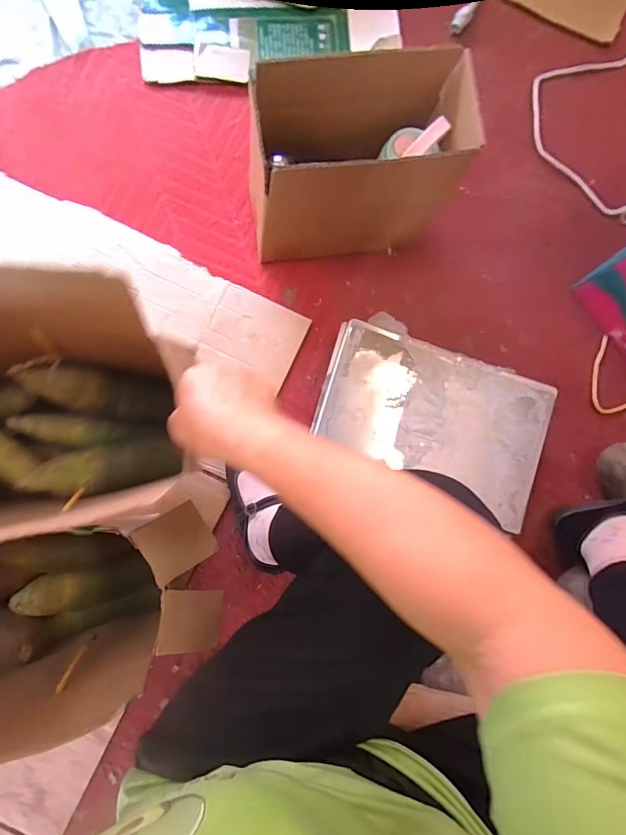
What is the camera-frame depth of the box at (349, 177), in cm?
64.5
